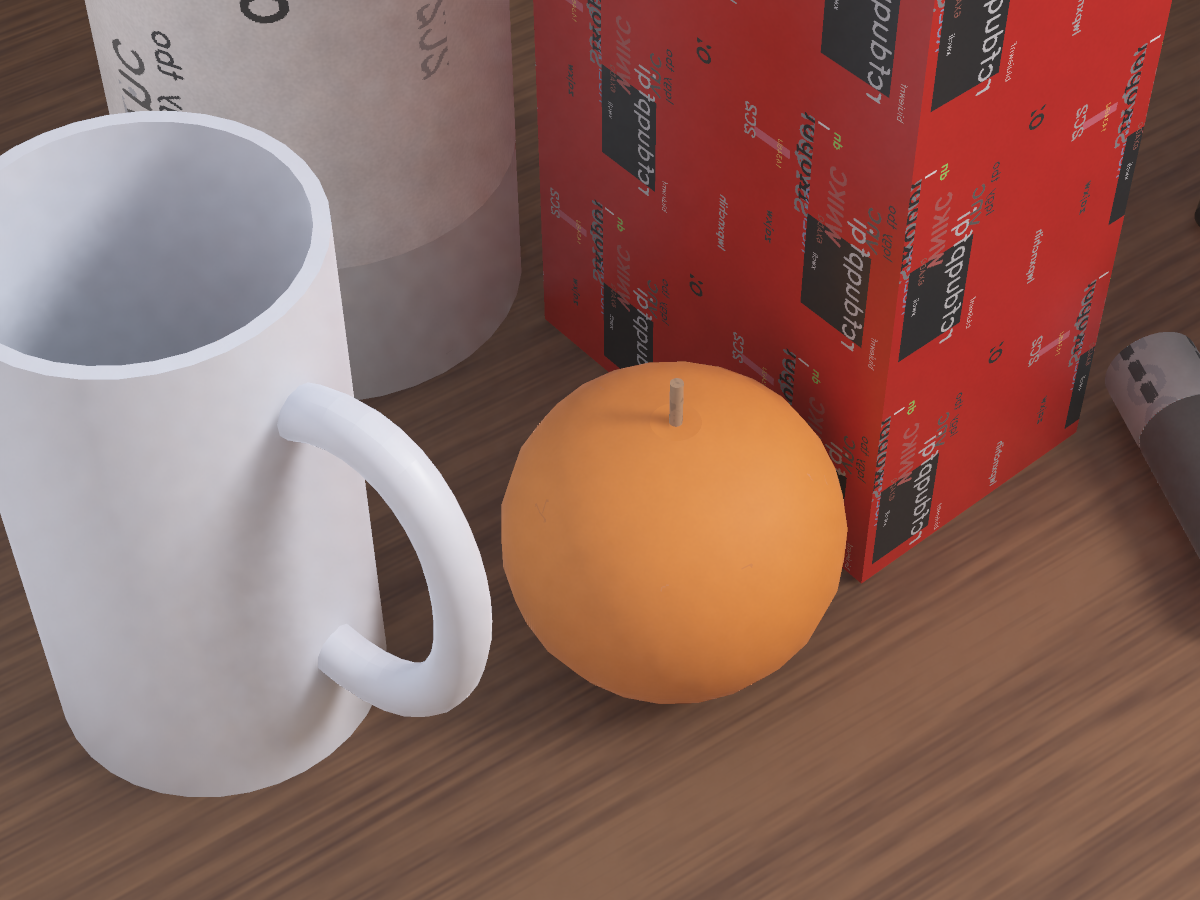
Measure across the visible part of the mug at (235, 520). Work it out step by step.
Actual size: about 13.0 cm
Opposite edges: (106, 115), (313, 765)
Size in pixels = sqrt((313 - 106)^2 + (765 - 115)^2) = 682 px
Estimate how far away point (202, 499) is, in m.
0.360
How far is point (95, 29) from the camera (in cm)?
44.5
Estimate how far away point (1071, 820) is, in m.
0.415
